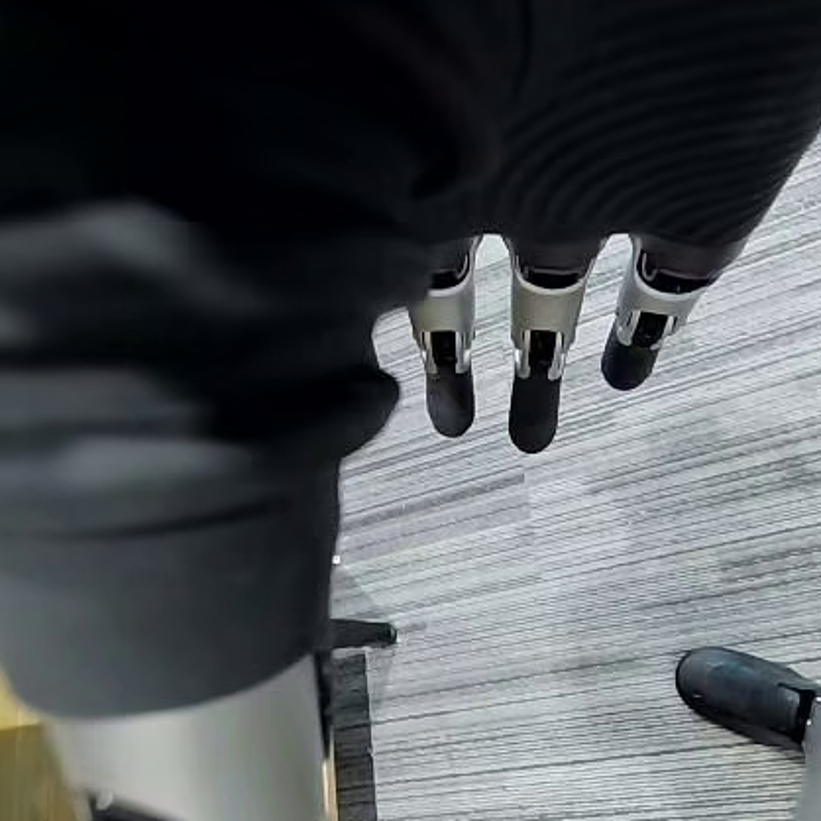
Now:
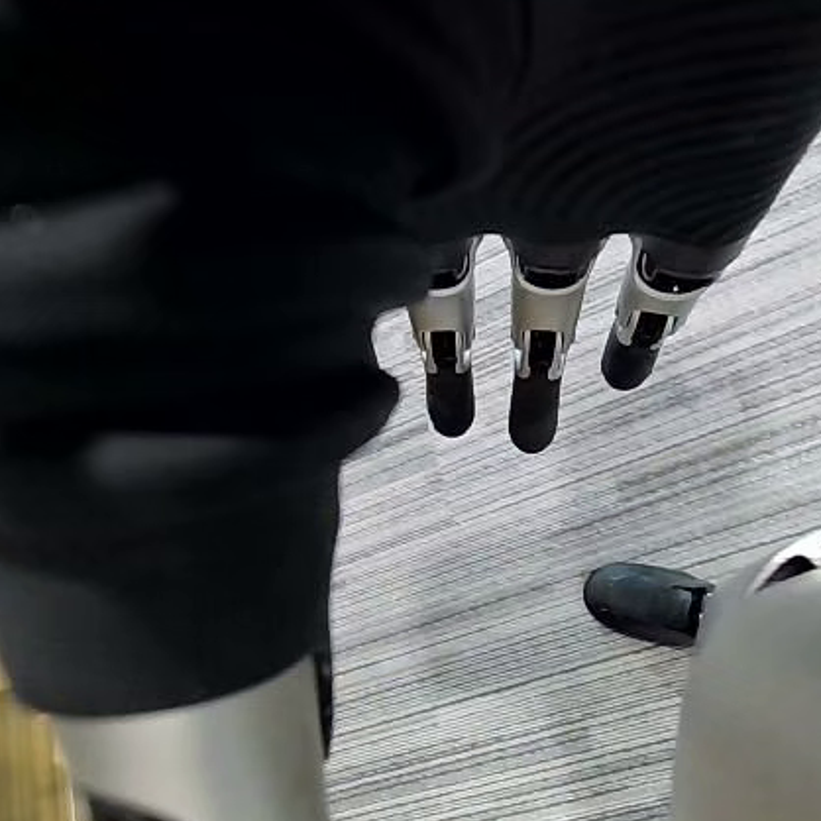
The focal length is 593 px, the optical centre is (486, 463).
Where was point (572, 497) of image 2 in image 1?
[669, 571]
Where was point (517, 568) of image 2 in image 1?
[604, 636]
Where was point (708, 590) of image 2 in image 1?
[817, 694]
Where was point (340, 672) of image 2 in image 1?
[411, 716]
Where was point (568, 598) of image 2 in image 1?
[657, 676]
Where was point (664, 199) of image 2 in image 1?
on the gripper
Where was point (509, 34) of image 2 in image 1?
on the gripper
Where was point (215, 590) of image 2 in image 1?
on the gripper
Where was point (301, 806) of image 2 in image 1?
on the gripper
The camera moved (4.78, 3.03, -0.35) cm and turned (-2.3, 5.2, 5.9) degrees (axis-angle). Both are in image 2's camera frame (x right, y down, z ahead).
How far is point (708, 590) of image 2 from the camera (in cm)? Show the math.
In image 1: (817, 694)
Lens distortion: small
Without the rotation = (817, 694) rotated by (2.3, -5.2, -5.9) degrees = (765, 627)
Shift in x = 765 - 708 = 57 px
Pixels from centre = 765 - 486 = 279 px
Depth = (focal length × move right - pixels from centre × move ahead) / shift = (593 × 4.78 - 279 × (-0.35)) / 57 = (2834.54 - (-97.65)) / 57 = 2932.19 / 57 = 51.4 cm
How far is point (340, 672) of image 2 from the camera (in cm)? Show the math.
In image 1: (411, 716)
Lens distortion: small
Without the rotation = (411, 716) rotated by (2.3, -5.2, -5.9) degrees = (383, 701)
Shift in x = 383 - 340 = 43 px
Pixels from centre = 383 - 486 = -103 px
Depth = (focal length × move right - pixels from centre × move ahead) / shift = (593 × 4.78 - (-103) × (-0.35)) / 43 = (2834.54 - 36.05) / 43 = 2798.49 / 43 = 65.1 cm
